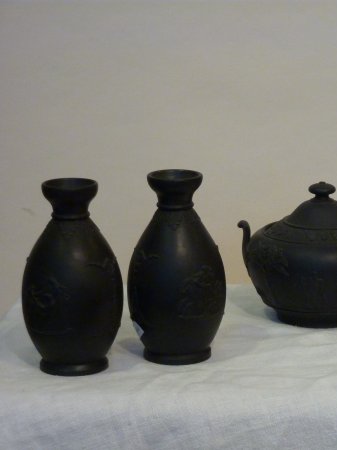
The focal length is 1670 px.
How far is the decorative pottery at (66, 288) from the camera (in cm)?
126.5
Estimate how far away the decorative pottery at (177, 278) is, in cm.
128.8
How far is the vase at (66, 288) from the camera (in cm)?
126.5
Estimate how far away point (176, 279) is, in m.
1.250
